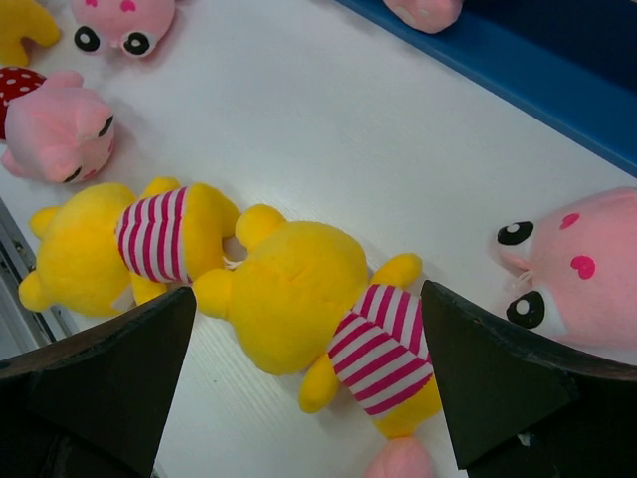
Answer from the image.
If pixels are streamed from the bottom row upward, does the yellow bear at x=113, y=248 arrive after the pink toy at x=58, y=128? no
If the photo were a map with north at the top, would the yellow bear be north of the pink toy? no
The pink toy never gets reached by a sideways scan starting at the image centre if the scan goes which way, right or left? right
